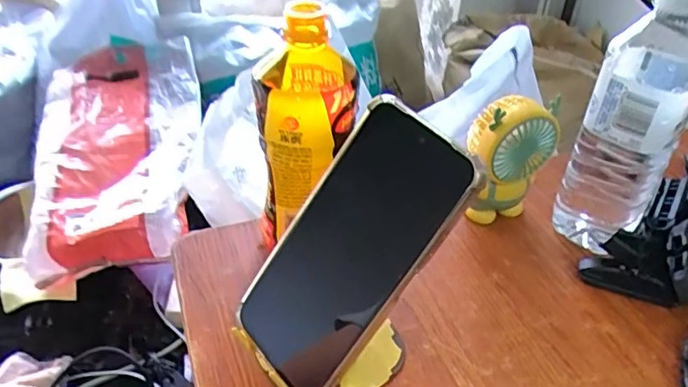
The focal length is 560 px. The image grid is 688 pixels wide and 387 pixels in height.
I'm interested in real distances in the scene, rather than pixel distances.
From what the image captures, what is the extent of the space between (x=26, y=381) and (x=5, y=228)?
340mm

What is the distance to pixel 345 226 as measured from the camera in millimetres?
383

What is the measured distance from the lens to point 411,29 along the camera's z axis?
4.546ft

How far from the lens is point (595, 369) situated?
0.374 metres

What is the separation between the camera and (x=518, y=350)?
38.3cm

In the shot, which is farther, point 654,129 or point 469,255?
point 469,255

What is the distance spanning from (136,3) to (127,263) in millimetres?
532

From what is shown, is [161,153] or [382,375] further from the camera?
[161,153]

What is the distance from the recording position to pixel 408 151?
0.346m

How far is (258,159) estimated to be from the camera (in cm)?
75.0

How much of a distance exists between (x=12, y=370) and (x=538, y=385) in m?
0.647

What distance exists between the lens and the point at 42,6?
1242mm

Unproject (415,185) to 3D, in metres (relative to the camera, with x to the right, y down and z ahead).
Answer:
(0.049, -0.005, 0.379)

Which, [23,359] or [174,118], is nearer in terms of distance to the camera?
[23,359]

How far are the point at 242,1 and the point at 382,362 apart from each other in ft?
3.250

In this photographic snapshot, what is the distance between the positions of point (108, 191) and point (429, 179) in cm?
56.7

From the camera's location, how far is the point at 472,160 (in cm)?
28.0

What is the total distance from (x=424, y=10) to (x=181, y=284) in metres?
1.562

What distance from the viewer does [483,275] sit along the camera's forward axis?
1.425 feet

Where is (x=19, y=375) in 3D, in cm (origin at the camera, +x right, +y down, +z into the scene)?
(-40.3, 22.6, 69.5)

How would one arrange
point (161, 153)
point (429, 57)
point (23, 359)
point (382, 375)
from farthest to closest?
point (429, 57) > point (161, 153) > point (23, 359) > point (382, 375)

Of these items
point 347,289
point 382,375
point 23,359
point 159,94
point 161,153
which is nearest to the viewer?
point 382,375

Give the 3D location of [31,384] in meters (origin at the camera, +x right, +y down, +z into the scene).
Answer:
(-0.379, 0.232, 0.678)
